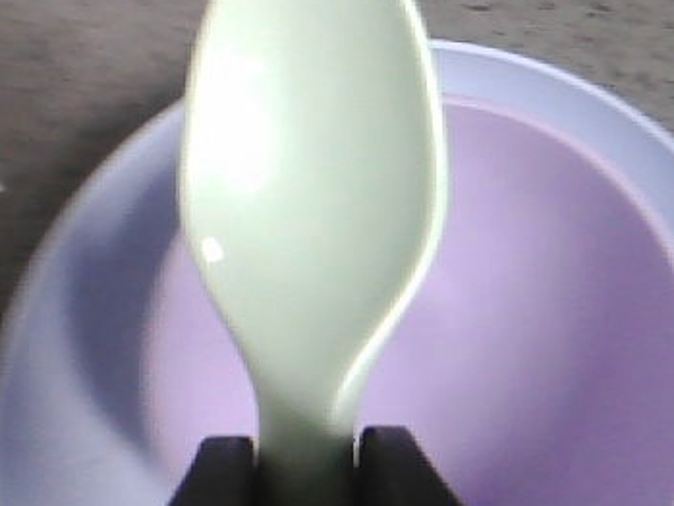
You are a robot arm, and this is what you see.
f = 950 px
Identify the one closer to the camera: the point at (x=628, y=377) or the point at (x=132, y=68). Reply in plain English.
That would be the point at (x=628, y=377).

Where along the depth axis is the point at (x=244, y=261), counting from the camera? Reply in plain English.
121 mm, roughly.

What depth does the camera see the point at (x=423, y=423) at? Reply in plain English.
Around 270 mm.

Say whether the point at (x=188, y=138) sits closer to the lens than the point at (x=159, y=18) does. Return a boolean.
true

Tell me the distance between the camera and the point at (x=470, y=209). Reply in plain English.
Close to 274 mm.

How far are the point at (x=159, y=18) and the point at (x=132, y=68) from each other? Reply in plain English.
About 20 mm, straight-line.

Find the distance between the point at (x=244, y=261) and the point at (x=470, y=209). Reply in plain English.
Close to 162 mm.

